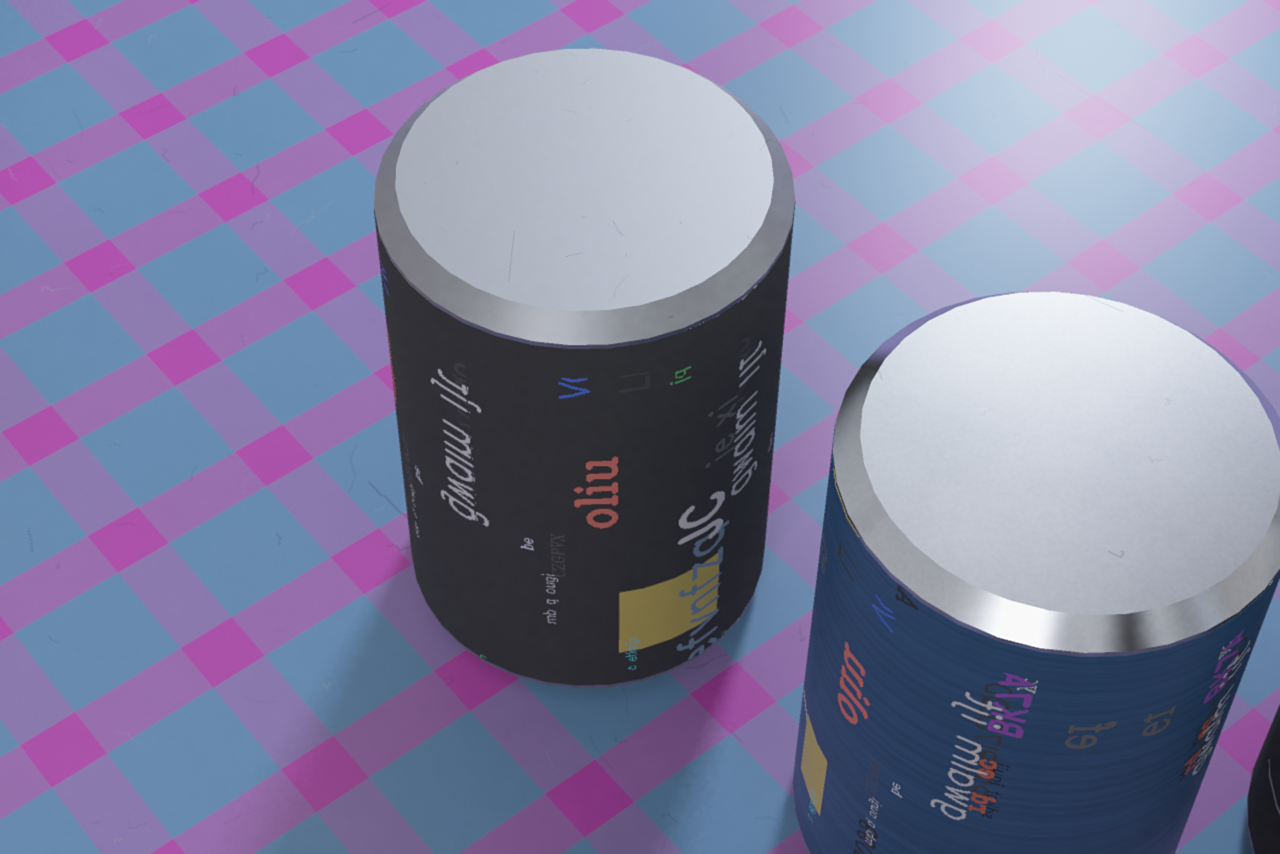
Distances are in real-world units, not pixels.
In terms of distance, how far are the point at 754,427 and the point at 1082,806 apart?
9.3 cm

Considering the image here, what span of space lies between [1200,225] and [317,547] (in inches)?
8.88

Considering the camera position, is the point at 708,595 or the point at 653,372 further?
the point at 708,595

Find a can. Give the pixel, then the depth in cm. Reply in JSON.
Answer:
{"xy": [586, 358], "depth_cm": 37.8}

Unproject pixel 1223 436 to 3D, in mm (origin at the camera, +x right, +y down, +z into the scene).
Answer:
(92, 2, 359)

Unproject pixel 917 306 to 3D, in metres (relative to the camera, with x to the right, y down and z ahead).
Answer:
(0.064, -0.028, 0.528)

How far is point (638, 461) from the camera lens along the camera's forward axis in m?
0.40

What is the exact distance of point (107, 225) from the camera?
0.54m

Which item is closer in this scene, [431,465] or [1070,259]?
[431,465]

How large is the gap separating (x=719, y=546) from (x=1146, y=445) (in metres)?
0.10

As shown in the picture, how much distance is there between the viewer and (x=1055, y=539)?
13.61 inches

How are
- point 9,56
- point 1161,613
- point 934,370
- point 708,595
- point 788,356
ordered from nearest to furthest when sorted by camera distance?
point 1161,613, point 934,370, point 708,595, point 788,356, point 9,56

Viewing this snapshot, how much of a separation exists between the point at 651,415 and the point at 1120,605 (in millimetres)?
93

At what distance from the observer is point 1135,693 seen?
34.7 cm

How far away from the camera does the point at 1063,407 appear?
1.191 ft

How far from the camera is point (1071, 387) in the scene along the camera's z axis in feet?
1.20

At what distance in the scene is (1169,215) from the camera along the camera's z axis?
0.55 m

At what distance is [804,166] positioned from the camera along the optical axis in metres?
0.56
